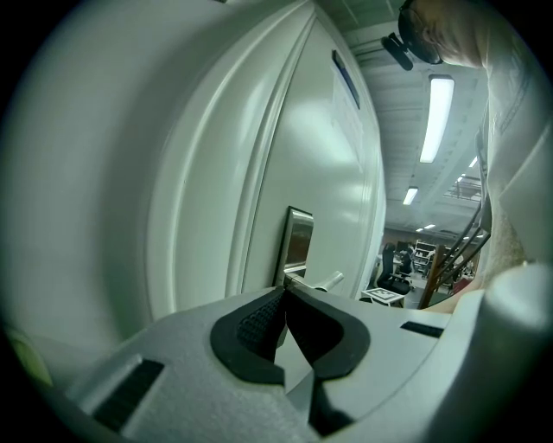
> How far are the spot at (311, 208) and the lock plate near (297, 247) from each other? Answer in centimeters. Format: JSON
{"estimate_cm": 8.3}
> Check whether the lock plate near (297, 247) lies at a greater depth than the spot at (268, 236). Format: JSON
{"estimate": true}
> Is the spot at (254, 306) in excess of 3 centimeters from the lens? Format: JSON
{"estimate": true}
